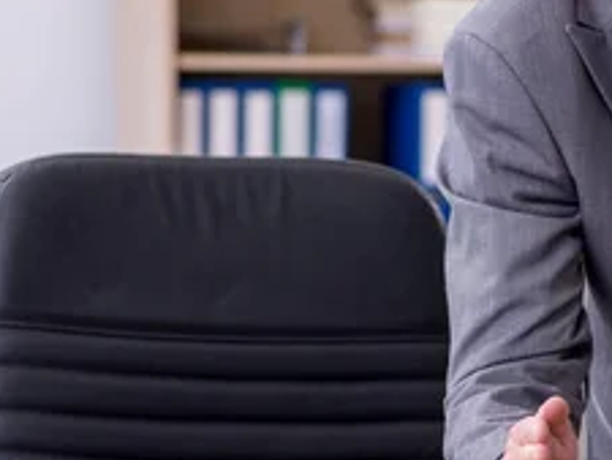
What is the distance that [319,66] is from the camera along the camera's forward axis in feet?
16.9

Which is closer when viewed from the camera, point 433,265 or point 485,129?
point 485,129

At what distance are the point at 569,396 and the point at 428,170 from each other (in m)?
3.22

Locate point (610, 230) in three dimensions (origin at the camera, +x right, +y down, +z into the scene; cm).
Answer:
(27, 0, 205)

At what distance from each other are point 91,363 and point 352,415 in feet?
0.89

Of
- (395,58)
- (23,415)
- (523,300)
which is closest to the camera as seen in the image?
(523,300)

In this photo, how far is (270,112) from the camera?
5151 mm

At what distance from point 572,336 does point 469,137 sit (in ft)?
0.68

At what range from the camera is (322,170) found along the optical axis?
244 centimetres

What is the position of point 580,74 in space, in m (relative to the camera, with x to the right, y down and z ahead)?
(0.24, -0.14, 2.04)

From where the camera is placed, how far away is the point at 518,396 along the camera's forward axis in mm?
1875

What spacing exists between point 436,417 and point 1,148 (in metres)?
3.30

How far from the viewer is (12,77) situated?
556 cm

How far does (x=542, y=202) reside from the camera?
6.70 feet

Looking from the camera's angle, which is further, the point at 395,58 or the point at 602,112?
the point at 395,58

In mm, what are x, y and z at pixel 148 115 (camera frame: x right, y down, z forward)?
(-352, -256, 5246)

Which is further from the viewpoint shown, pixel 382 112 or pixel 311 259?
pixel 382 112

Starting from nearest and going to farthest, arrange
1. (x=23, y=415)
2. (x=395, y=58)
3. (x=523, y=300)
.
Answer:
(x=523, y=300), (x=23, y=415), (x=395, y=58)

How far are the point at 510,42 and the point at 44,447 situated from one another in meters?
0.63

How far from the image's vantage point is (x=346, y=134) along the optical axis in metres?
5.16

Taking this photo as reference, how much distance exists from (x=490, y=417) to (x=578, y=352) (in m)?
0.19

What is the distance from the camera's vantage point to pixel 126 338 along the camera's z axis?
2.36 m

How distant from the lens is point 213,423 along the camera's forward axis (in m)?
2.38
